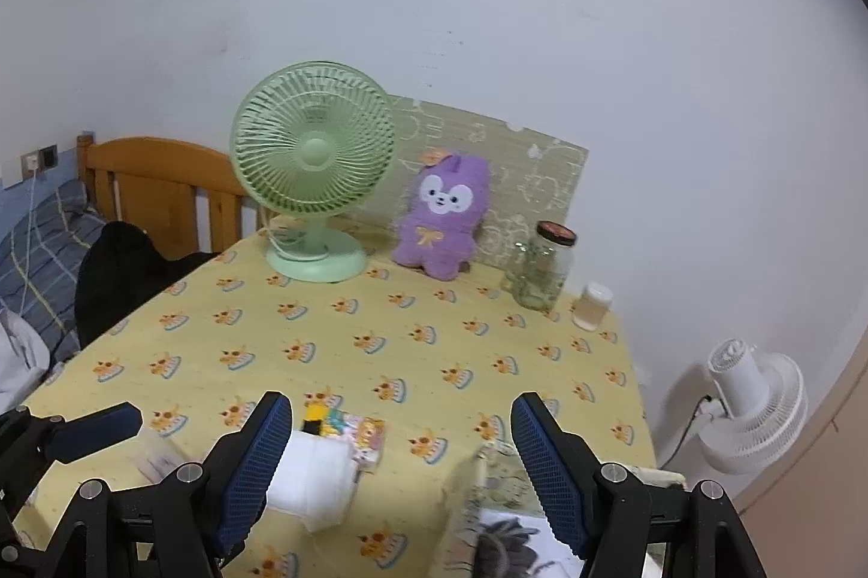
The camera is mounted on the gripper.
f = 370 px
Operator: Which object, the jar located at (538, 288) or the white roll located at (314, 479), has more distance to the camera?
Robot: jar
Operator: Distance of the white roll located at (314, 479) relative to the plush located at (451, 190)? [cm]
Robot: 48.8
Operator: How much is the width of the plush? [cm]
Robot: 11.9
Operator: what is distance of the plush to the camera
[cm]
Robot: 59.1
